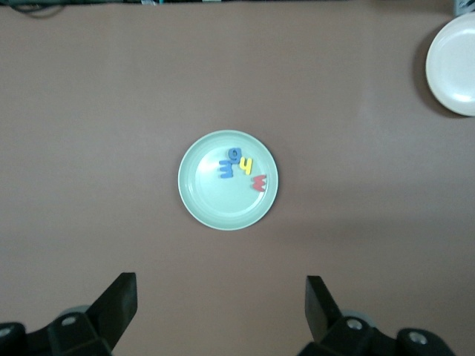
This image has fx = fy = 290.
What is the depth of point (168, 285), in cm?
61.3
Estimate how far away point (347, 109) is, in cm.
59.2
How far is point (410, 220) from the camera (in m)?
0.600
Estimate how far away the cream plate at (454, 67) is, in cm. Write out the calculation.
True span: about 17.1 cm
Opposite edges: (450, 21), (450, 110)
Span in the image = 110 - 21 = 89 px
Distance = focal length * true span / span in the image = 290 * 17.1 / 89 = 55.7 cm
